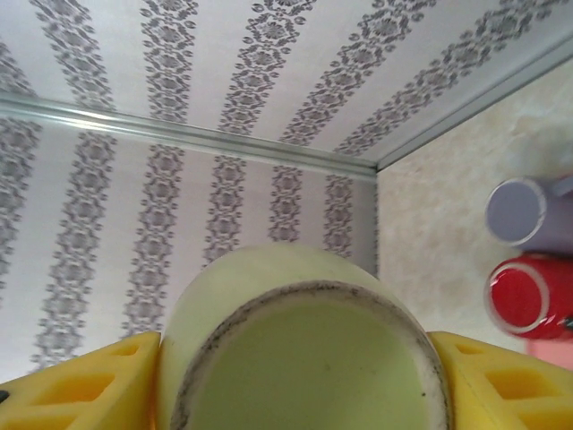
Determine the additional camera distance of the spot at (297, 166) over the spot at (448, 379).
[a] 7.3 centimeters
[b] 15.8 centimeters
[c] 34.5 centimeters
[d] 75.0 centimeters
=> d
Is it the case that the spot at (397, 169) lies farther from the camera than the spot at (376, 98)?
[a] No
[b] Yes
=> b
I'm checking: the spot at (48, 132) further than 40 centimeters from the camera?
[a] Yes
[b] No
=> a
